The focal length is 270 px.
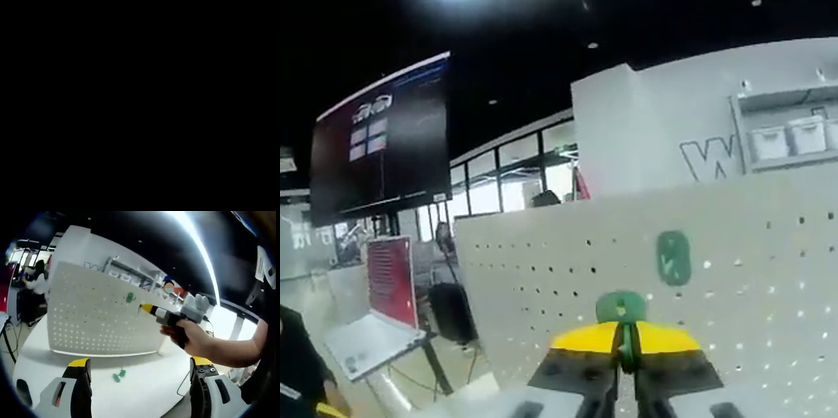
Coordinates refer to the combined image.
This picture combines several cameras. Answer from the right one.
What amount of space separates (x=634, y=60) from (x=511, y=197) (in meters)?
3.07

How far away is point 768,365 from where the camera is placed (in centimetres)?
14.7

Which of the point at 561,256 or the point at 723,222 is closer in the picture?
the point at 723,222

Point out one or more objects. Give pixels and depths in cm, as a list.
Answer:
- mounted hook (672, 257): 19.6 cm
- green hook (620, 306): 12.1 cm

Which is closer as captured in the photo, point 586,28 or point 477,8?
point 477,8

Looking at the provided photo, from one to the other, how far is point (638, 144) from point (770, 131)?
4.419 ft

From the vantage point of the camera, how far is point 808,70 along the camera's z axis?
1.48 m

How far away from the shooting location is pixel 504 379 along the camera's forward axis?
0.37m

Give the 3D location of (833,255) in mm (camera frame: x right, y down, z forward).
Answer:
(193, 39, 115)

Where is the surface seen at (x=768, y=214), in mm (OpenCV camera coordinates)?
(146, 6, 147)

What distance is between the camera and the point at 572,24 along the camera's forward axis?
6.637 ft

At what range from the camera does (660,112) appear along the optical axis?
255.0 centimetres

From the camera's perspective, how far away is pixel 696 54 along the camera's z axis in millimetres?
2274

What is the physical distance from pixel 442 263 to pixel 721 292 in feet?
10.79

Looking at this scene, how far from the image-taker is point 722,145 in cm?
220.3

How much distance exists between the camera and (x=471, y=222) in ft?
1.18

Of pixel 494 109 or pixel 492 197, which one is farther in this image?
pixel 492 197

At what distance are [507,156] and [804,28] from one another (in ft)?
15.79
